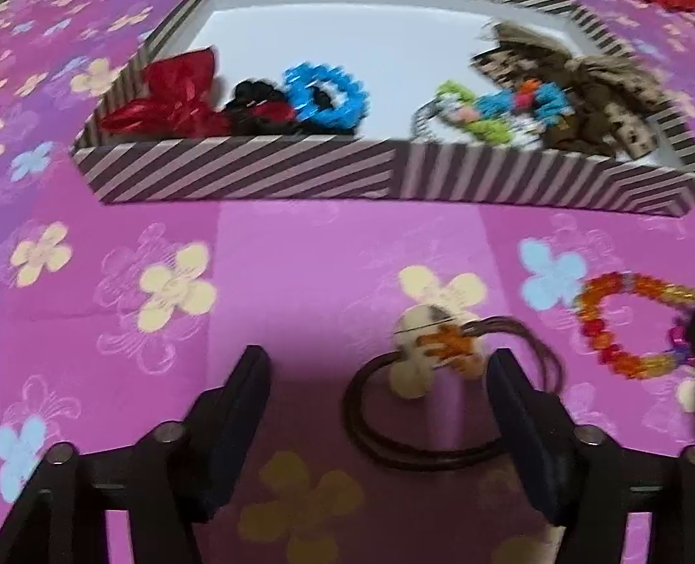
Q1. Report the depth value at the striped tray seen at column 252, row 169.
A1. 6.1 inches

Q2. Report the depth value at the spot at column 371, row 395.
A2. 5.3 inches

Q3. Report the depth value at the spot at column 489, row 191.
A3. 6.5 inches

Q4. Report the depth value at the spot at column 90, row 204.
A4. 7.0 inches

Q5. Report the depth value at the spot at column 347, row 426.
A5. 5.1 inches

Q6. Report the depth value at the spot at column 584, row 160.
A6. 5.5 inches

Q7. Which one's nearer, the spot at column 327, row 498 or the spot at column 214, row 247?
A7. the spot at column 327, row 498

